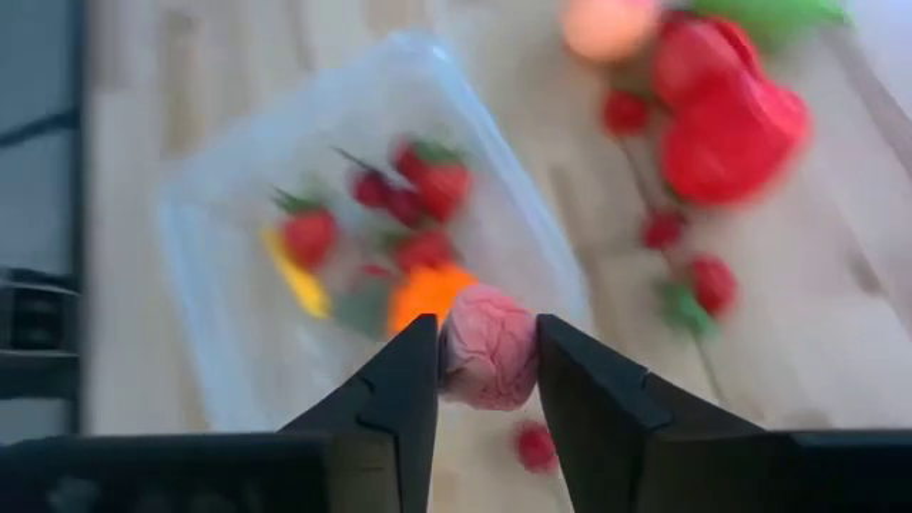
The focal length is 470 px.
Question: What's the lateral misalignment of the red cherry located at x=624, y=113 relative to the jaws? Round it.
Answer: right 3 inches

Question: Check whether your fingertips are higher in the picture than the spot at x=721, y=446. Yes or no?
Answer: yes

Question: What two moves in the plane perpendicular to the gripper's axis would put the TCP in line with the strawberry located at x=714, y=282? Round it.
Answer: right 4 inches, then down 1 inch

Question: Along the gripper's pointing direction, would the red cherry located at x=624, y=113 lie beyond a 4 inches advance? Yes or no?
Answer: yes

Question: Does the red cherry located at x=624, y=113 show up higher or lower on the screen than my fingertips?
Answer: higher

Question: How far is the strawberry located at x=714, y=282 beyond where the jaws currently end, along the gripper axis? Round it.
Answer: 4 inches

